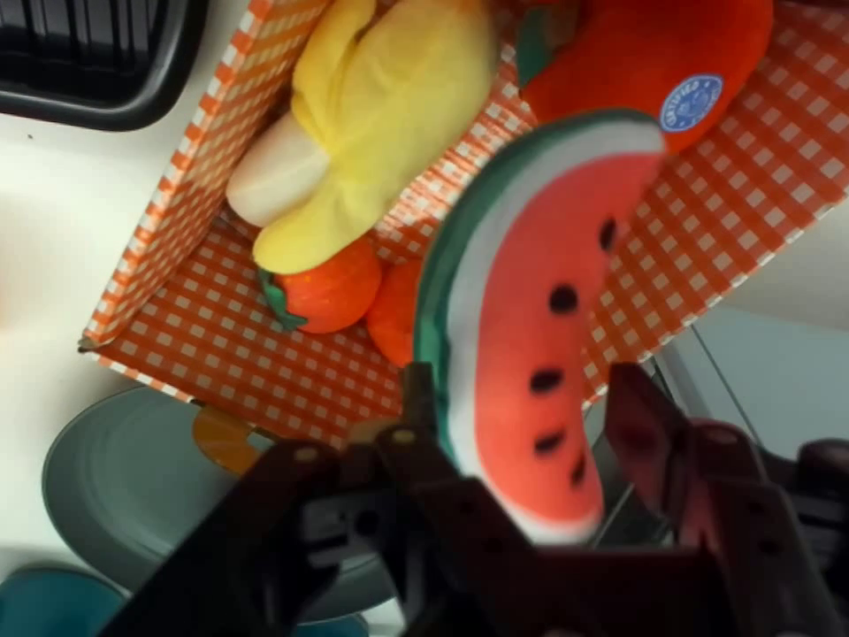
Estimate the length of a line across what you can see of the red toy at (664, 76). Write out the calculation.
Physical size ≈ 6.7 cm
Edge pixels: (534, 76), (749, 76)
Size in pixels = 749 − 534 = 215 px
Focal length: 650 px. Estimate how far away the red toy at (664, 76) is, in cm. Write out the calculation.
Distance from the camera = focal length × physical size ÷ size in pixels = 650 × 6.7 ÷ 215 = 20.3 cm
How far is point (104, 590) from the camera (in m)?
0.517
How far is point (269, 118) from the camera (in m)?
0.258
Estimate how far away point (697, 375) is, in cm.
26.2
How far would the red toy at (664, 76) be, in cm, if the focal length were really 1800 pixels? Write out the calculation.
Distance from the camera = focal length × physical size ÷ size in pixels = 1800 × 6.7 ÷ 215 = 56.1 cm
